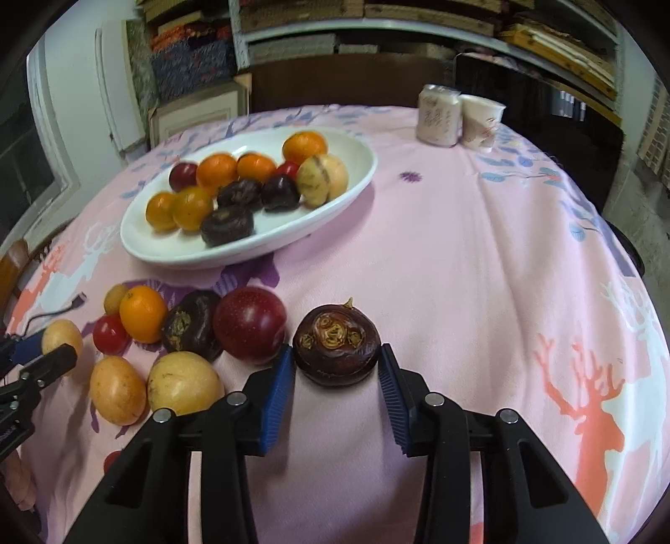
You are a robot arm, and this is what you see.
Across the image, toward the white paper cup, which way does the white oval ceramic plate at pixel 359,161 need to go? Left or right?
A: left
B: right
B
Which way, left or right, should the dark brown fruit at pixel 336,342 be dragged across the image to reach the white paper cup?
A: right
B: left
A
In screen terms, is the white paper cup up or down from the dark brown fruit at pixel 336,342?
A: down
B: up
B
Judging by the image, which way, down or up, should the white oval ceramic plate at pixel 359,161 go to reach the red round fruit at pixel 250,318?
A: down
B: up
A
